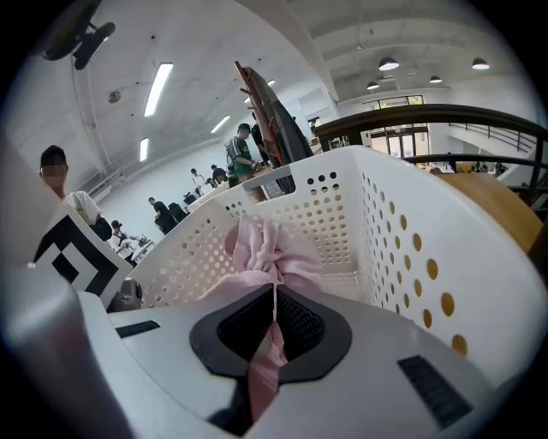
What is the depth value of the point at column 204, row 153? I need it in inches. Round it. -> 179
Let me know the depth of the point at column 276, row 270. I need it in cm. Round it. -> 14
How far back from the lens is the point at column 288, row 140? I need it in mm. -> 823
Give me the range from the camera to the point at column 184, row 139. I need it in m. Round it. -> 3.84
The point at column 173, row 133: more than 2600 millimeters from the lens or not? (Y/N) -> Y.
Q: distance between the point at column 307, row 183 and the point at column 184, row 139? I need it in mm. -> 5906
